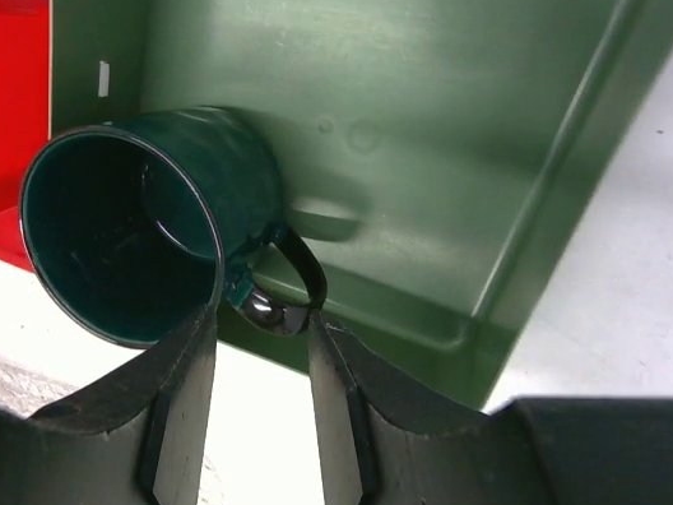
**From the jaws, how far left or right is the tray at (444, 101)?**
right by 75 mm

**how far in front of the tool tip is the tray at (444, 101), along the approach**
99 mm

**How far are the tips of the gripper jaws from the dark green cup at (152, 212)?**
133 mm

